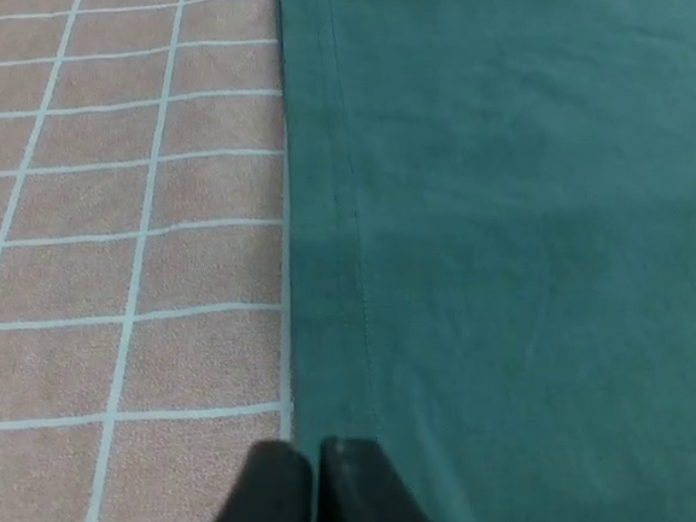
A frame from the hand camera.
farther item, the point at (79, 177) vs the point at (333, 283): The point at (79, 177).
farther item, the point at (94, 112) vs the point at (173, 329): The point at (94, 112).
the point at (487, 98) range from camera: 41.5 centimeters.
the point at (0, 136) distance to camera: 41.6 centimeters.
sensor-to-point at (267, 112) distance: 41.8 centimeters.
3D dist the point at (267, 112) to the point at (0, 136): 10.4 centimeters.
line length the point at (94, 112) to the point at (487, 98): 15.3 centimeters.
